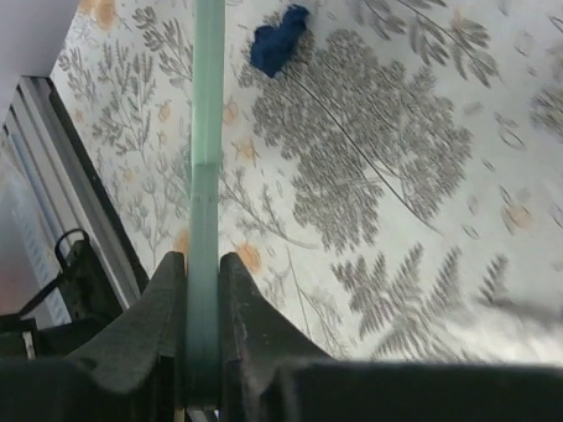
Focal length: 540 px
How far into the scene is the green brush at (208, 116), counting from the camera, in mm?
Looks like 151 mm.

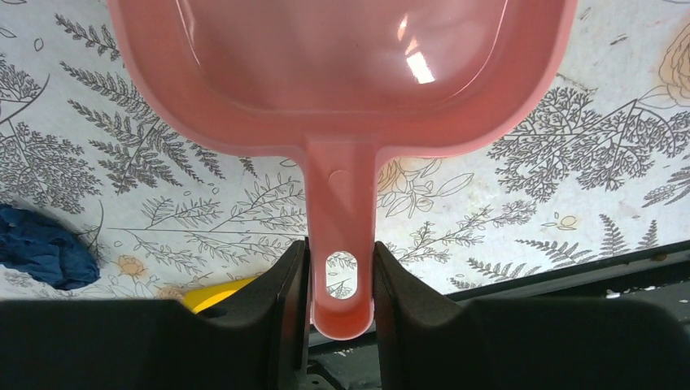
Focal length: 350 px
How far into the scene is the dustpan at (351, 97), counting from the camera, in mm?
Looks like 148 mm.

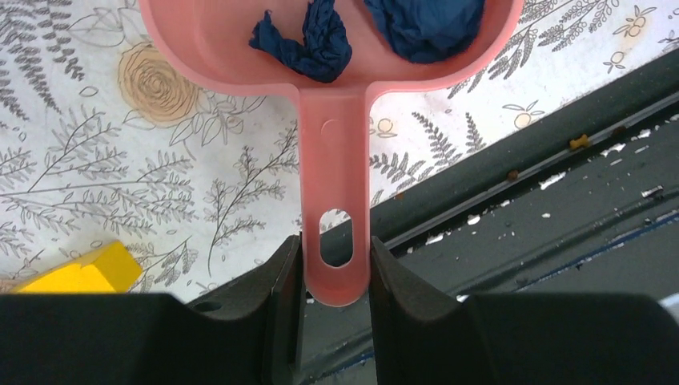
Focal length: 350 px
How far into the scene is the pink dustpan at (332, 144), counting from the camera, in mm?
Looks like 123 mm.

